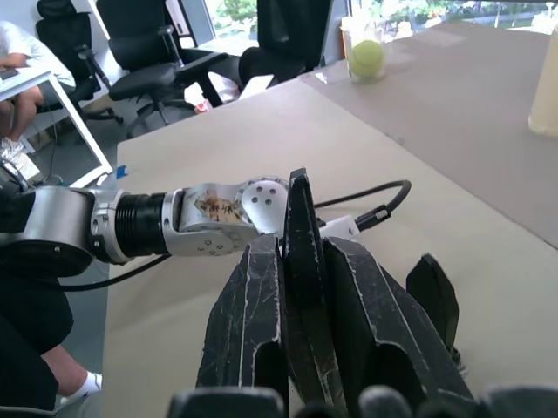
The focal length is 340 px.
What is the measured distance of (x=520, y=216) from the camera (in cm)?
31.1

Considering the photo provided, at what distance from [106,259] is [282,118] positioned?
0.375 meters

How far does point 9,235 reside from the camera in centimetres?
25.8

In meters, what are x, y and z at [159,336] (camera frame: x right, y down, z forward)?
(-0.105, 0.115, 0.295)

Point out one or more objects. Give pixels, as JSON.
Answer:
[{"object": "seated person", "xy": [18, 43]}]

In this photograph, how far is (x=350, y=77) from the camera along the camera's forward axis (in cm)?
64.1

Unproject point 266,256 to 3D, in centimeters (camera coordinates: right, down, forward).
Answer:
(-0.3, 1.2, 7.8)

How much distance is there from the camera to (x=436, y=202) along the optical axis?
0.345 m

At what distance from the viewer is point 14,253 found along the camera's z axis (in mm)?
261

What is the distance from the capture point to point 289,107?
608mm

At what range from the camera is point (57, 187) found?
0.280 metres

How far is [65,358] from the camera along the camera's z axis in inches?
34.63

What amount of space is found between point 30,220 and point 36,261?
0.033 meters

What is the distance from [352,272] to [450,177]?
34.7 centimetres

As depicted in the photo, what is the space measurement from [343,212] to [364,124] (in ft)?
0.650

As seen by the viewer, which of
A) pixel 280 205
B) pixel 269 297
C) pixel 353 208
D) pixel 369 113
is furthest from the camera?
pixel 369 113

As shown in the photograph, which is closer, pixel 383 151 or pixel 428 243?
pixel 428 243

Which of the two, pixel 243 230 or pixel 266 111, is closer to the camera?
pixel 243 230
